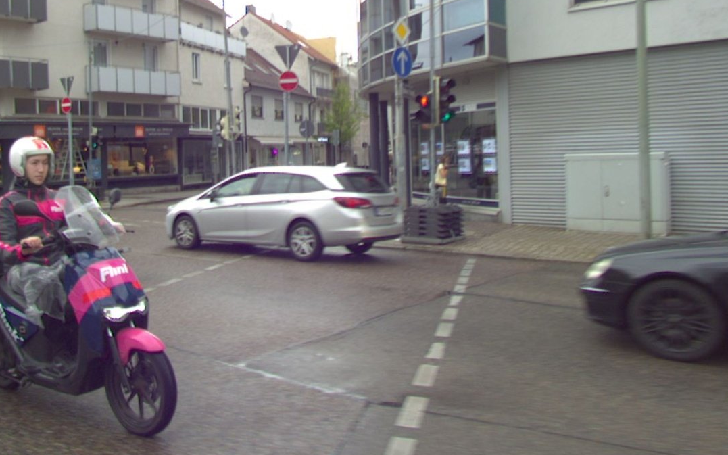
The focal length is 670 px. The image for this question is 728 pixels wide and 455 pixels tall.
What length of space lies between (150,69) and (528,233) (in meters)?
24.5

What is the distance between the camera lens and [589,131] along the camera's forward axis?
14.2 metres

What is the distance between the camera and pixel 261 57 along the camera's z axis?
178 feet

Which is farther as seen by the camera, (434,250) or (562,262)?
(434,250)

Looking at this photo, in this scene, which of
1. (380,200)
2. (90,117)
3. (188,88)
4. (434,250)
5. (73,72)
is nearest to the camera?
(380,200)

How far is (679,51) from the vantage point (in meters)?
13.2

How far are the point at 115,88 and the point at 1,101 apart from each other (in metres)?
5.09

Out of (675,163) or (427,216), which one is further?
(675,163)

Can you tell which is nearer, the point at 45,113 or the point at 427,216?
the point at 427,216

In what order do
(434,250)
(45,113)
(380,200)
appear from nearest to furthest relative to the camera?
(380,200), (434,250), (45,113)

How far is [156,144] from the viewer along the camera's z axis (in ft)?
115

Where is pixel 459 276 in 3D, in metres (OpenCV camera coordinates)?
(1.26, 0.63, 9.64)

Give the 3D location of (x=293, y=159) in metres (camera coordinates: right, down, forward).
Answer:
(-5.31, -4.96, 50.69)

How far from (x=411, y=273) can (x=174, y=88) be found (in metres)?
25.8

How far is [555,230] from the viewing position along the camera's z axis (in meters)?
14.7

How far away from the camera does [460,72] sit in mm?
15769

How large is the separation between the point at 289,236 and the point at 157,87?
23455 mm

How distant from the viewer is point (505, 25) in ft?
47.5

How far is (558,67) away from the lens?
14.4 m

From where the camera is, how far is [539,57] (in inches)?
565

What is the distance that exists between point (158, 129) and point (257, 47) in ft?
81.1

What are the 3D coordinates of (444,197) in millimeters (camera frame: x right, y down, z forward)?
(1518, -588, 13452)

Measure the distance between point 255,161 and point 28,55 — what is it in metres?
23.1
